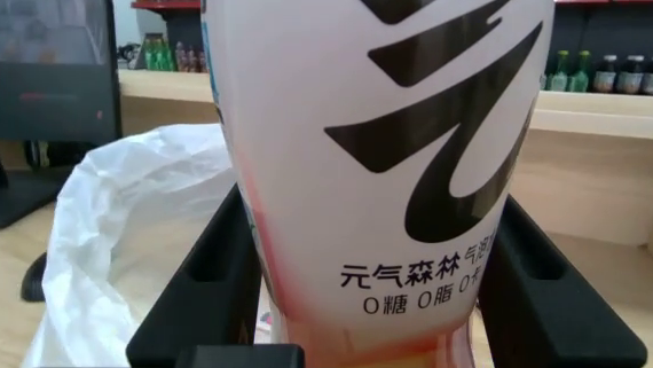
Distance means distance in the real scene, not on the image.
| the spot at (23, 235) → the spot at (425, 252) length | 57.4 centimetres |
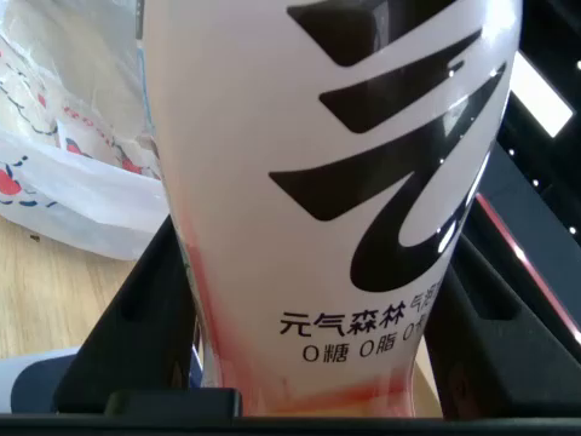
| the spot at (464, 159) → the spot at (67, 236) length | 23.6 centimetres |
